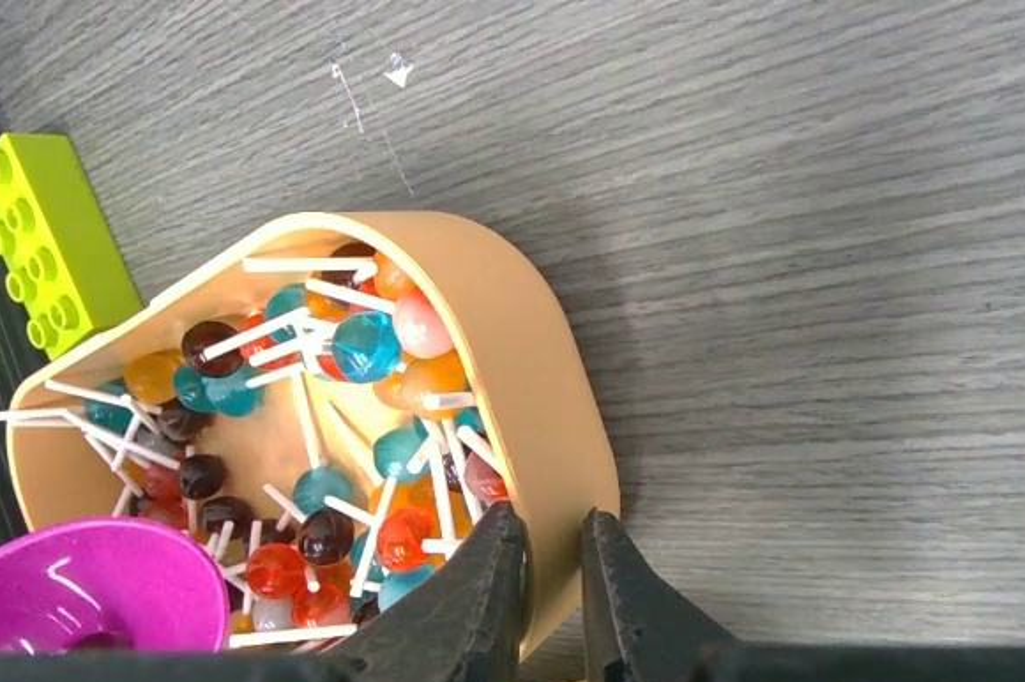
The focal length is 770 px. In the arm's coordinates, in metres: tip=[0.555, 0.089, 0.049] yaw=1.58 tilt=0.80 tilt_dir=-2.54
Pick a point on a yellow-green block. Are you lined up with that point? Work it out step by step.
Yellow-green block: pixel (27, 189)
Going straight down, the gripper lands at: (619, 486)
Error right in the image ≈ -0.188 m
Error up in the image ≈ 0.072 m
Image right, in the arm's axes = (cos(yaw), sin(yaw)) = (cos(1.58), sin(1.58)) = (-0.009, 1.000)
Image up, in the arm's axes = (-sin(yaw), cos(yaw)) = (-1.000, -0.009)
Move = error right · image right + error up · image up = -0.188 · (-0.009, 1.000) + 0.072 · (-1.000, -0.009) = (-0.070, -0.189) m
Target = tip + move = (0.555, 0.089) + (-0.070, -0.189) = (0.485, -0.100) m
Length of the move = √((-0.070)² + (-0.189)²) = 0.202 m
Lined up (within 0.02 m)? 0.202 ≥ 0.02, so no
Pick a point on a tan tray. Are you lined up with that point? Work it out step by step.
Tan tray: pixel (485, 287)
Going straight down, the gripper lands at: (619, 486)
Error right in the image ≈ -0.012 m
Error up in the image ≈ 0.046 m
Image right, in the arm's axes = (cos(yaw), sin(yaw)) = (cos(1.58), sin(1.58)) = (-0.009, 1.000)
Image up, in the arm's axes = (-sin(yaw), cos(yaw)) = (-1.000, -0.009)
Move = error right · image right + error up · image up = -0.012 · (-0.009, 1.000) + 0.046 · (-1.000, -0.009) = (-0.046, -0.012) m
Target = tip + move = (0.555, 0.089) + (-0.046, -0.012) = (0.509, 0.077) m
Length of the move = √((-0.046)² + (-0.012)²) = 0.048 m
Lined up (within 0.02 m)? 0.048 ≥ 0.02, so no
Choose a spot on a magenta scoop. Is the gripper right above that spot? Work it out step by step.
Magenta scoop: pixel (99, 583)
Going straight down, the gripper lands at: (619, 486)
Error right in the image ≈ -0.118 m
Error up in the image ≈ -0.029 m
Image right, in the arm's axes = (cos(yaw), sin(yaw)) = (cos(1.58), sin(1.58)) = (-0.009, 1.000)
Image up, in the arm's axes = (-sin(yaw), cos(yaw)) = (-1.000, -0.009)
Move = error right · image right + error up · image up = -0.118 · (-0.009, 1.000) + (-0.029) · (-1.000, -0.009) = (0.030, -0.118) m
Target = tip + move = (0.555, 0.089) + (0.030, -0.118) = (0.585, -0.029) m
Length of the move = √(0.030² + (-0.118)²) = 0.122 m
Lined up (within 0.02 m)? 0.122 ≥ 0.02, so no
